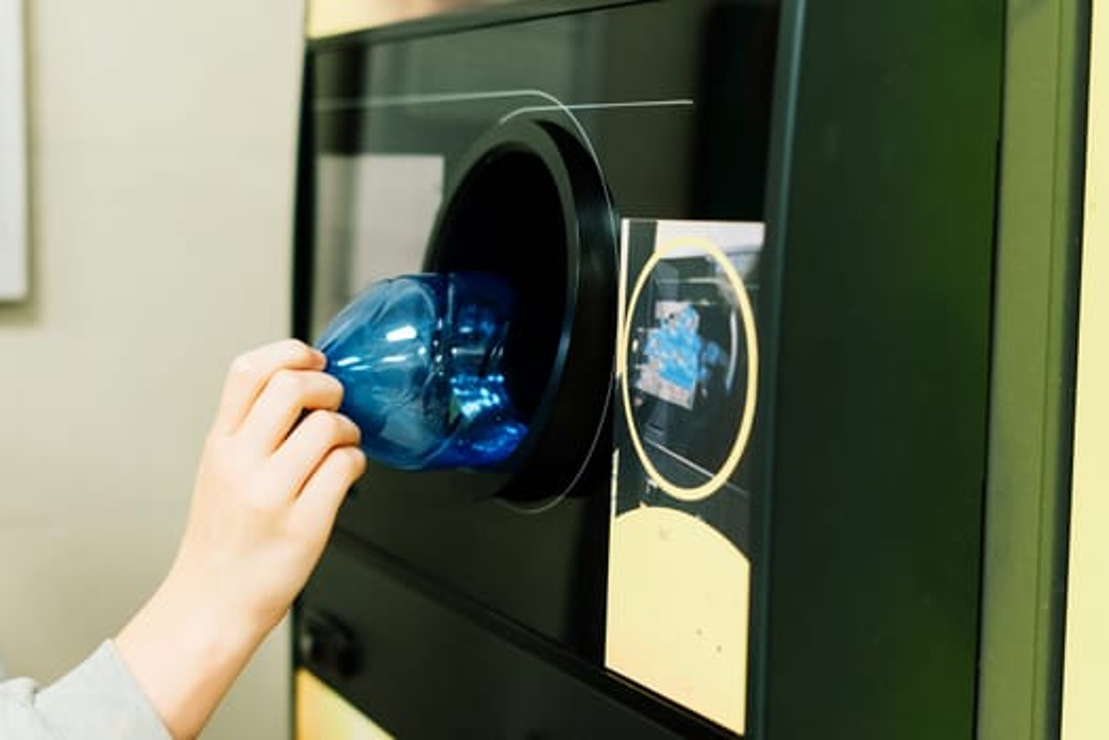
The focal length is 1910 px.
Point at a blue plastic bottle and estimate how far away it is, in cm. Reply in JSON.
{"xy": [427, 371], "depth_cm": 87.8}
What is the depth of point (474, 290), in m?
0.920
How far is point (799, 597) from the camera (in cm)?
73.0
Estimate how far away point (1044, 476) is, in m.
0.787
